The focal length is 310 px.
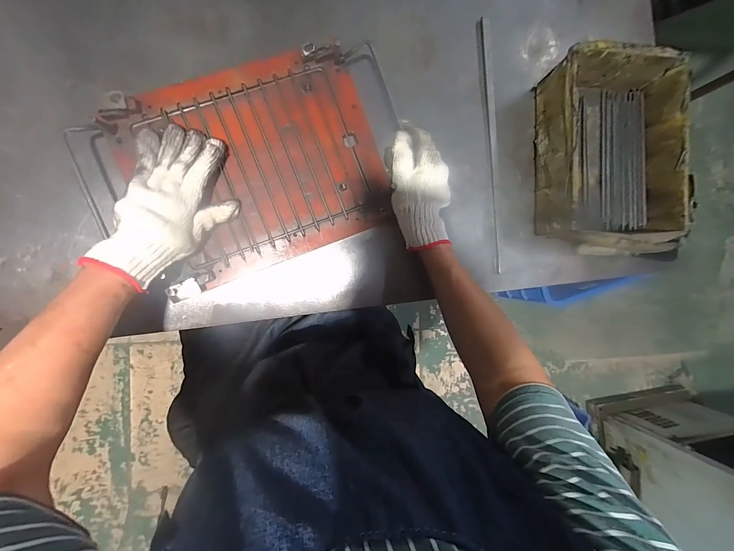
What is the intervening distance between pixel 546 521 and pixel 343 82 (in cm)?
47.8

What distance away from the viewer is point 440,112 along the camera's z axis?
1.434 feet

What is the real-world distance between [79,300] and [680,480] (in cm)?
142.2

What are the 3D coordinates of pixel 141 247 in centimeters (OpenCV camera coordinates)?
(-23.2, -2.9, 32.1)

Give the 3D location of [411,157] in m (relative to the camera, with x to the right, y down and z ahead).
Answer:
(0.053, -0.140, 0.369)

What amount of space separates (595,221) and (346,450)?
0.486m

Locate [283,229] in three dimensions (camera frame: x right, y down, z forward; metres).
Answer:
(-0.107, -0.059, 0.399)

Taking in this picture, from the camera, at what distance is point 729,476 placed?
29.55 inches

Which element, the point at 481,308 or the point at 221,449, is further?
the point at 481,308

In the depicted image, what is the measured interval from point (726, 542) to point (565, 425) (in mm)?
1066

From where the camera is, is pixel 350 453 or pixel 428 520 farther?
pixel 350 453

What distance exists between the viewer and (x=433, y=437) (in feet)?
0.845

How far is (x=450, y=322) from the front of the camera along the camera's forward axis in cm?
39.2

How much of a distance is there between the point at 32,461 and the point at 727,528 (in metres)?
1.375

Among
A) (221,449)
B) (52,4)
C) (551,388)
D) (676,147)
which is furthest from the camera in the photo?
(676,147)

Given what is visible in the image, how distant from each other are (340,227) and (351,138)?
0.387 feet

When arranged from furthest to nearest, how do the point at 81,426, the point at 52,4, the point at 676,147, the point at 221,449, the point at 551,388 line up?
the point at 81,426
the point at 676,147
the point at 52,4
the point at 551,388
the point at 221,449

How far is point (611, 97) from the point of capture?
1.521ft

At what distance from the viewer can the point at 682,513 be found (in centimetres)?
90.4

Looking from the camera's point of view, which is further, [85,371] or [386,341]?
[386,341]

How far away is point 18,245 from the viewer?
1.195 feet

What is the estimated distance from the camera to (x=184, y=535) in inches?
7.30

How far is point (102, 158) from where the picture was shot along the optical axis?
0.371 metres
